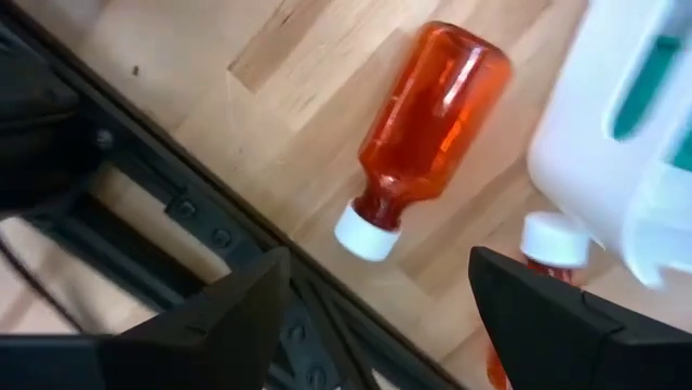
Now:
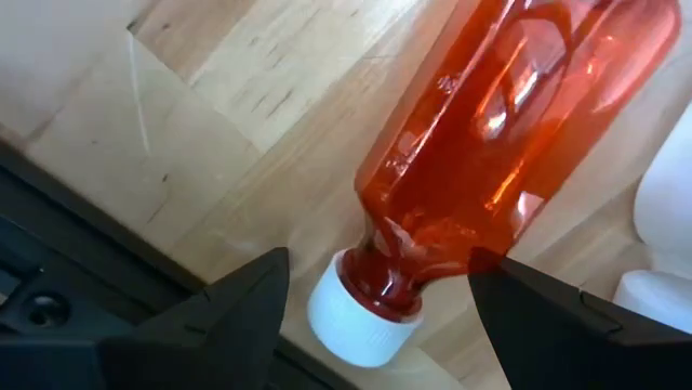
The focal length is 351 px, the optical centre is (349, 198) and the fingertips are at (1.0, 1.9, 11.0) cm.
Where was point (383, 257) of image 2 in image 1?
[376, 194]
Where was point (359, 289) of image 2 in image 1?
[365, 215]
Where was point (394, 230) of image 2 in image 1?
[380, 176]
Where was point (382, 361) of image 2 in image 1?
[380, 257]
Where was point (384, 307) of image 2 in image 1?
[379, 223]
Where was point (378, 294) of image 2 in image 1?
[375, 216]
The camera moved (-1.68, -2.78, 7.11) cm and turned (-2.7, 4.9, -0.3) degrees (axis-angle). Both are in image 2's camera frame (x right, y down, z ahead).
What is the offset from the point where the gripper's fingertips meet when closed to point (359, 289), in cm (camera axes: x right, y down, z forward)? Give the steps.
Same point in image 1: (365, 215)
Lens distortion: small
Without the rotation = (365, 215) rotated by (2.7, -4.9, 0.3) degrees = (335, 198)
Parallax in y = 198 − 289 = -91 px
Pixels from centre = 198 − 198 = 0 px
Depth = (focal length × move down − pixels from centre × move ahead) ÷ parallax = (351 × (-2.78) − 0 × 7.11) ÷ (-91) = (-975.78 − 0) ÷ (-91) = -975.78 ÷ (-91) = 10.7 cm
Right of the camera = (x − centre x) × depth ÷ focal length = (359 − 349) × 10.7 ÷ 351 = 0.3 cm
Down from the camera = (y − centre y) × depth ÷ focal length = (289 − 198) × 10.7 ÷ 351 = 2.8 cm
From the fingertips = (right, down, depth) − fingertips = (0.3, 2.8, 10.7) − (1.0, 1.9, 11.0) = (-0.7, 0.9, -0.3) cm
Between the fingers? yes
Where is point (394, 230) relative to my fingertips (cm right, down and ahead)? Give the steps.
Same point in image 1: (380, 176)
Lens distortion: small
Without the rotation = (380, 176) rotated by (2.7, -4.9, 0.3) degrees = (350, 160)
Parallax in y = 160 − 230 = -70 px
Pixels from centre = 160 − 198 = -38 px
Depth = (focal length × move down − pixels from centre × move ahead) ÷ parallax = (351 × (-2.78) − (-38) × 7.11) ÷ (-70) = (-975.78 − (-270.18)) ÷ (-70) = -705.6 ÷ (-70) = 10.1 cm
Right of the camera = (x − centre x) × depth ÷ focal length = (394 − 349) × 10.1 ÷ 351 = 1.3 cm
Down from the camera = (y − centre y) × depth ÷ focal length = (230 − 198) × 10.1 ÷ 351 = 0.9 cm
From the fingertips = (right, down, depth) − fingertips = (1.3, 0.9, 10.1) − (1.0, 1.9, 11.0) = (0.3, -1.0, -0.9) cm
Between the fingers? maybe
